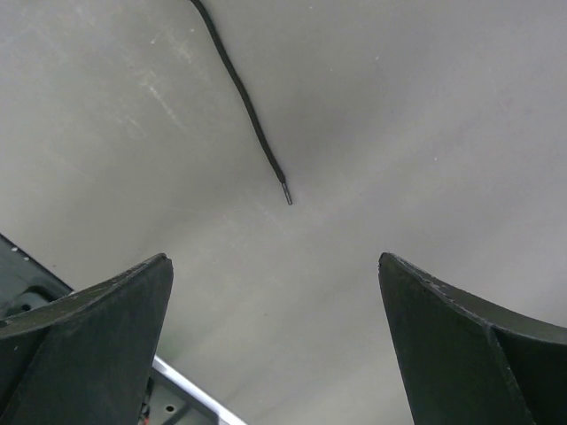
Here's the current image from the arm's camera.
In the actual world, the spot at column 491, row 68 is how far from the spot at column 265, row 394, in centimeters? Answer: Around 31.8 cm, point to point.
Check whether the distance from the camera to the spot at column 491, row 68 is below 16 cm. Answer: No.
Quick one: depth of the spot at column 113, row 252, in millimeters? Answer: The camera is 252 mm from the spot at column 113, row 252.
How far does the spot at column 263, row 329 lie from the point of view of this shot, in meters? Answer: It's 0.289 m away.
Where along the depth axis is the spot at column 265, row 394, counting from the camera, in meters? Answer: The camera is 0.314 m from the spot at column 265, row 394.
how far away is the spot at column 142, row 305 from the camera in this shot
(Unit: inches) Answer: 4.6 in.
